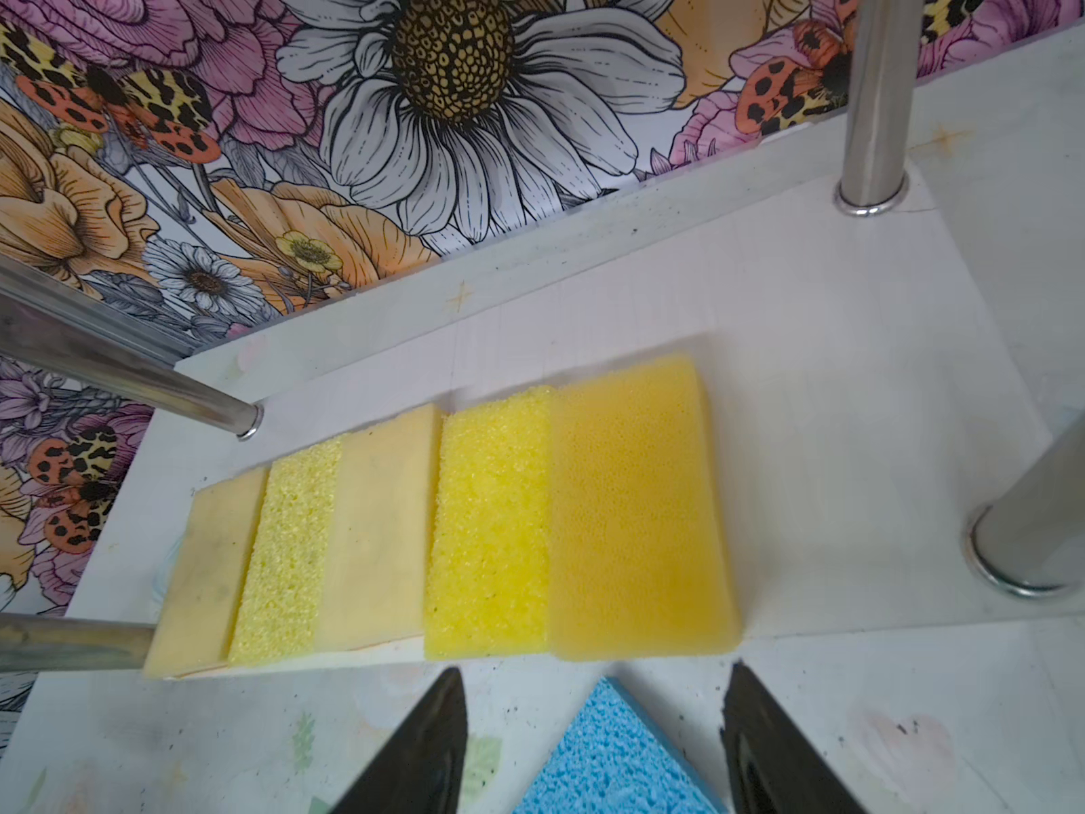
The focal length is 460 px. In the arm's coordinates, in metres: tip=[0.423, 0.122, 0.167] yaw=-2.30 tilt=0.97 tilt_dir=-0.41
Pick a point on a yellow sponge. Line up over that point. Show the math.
Yellow sponge: at (492, 529)
Going straight down, the gripper lands at: (734, 668)
Error right in the image ≈ -0.091 m
Error up in the image ≈ 0.055 m
Image right, in the arm's axes = (cos(yaw), sin(yaw)) = (cos(-2.30), sin(-2.30)) = (-0.666, -0.746)
Image up, in the arm's axes = (-sin(yaw), cos(yaw)) = (0.746, -0.666)
Move = error right × image right + error up × image up = -0.091 × (-0.666, -0.746) + 0.055 × (0.746, -0.666) = (0.102, 0.031) m
New position = tip + move = (0.423, 0.122) + (0.102, 0.031) = (0.525, 0.153) m
Length of the move = √(0.102² + 0.031²) = 0.107 m
Lined up before the move (within 0.02 m)? 0.107 ≥ 0.02, so no
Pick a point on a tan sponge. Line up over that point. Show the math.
Tan sponge: at (378, 535)
Going straight down, the gripper lands at: (734, 668)
Error right in the image ≈ -0.164 m
Error up in the image ≈ 0.059 m
Image right, in the arm's axes = (cos(yaw), sin(yaw)) = (cos(-2.30), sin(-2.30)) = (-0.666, -0.746)
Image up, in the arm's axes = (-sin(yaw), cos(yaw)) = (0.746, -0.666)
Move = error right × image right + error up × image up = -0.164 × (-0.666, -0.746) + 0.059 × (0.746, -0.666) = (0.153, 0.083) m
New position = tip + move = (0.423, 0.122) + (0.153, 0.083) = (0.576, 0.205) m
Length of the move = √(0.153² + 0.083²) = 0.174 m
Lined up before the move (within 0.02 m)? 0.174 ≥ 0.02, so no
